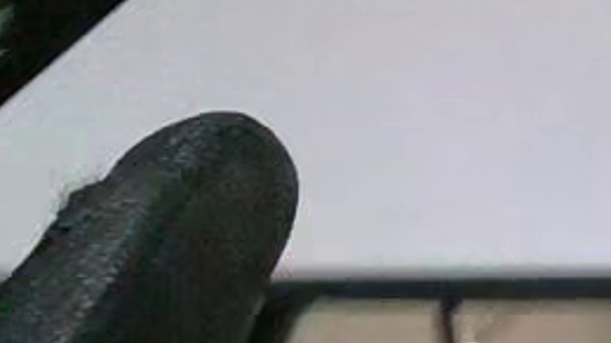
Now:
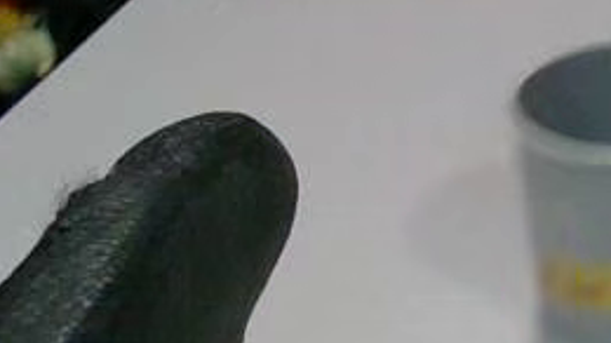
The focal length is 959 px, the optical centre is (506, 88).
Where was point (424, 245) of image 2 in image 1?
out of view
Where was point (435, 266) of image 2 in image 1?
out of view
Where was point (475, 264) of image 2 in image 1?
out of view
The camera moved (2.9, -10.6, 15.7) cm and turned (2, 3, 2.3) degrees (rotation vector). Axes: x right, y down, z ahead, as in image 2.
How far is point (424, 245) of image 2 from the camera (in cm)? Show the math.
Match in image 1: out of view, so can't triangulate
Depth by eye ~ 36.9 cm
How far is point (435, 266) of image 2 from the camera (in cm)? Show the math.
Match in image 1: out of view, so can't triangulate
Depth by eye ~ 35.7 cm
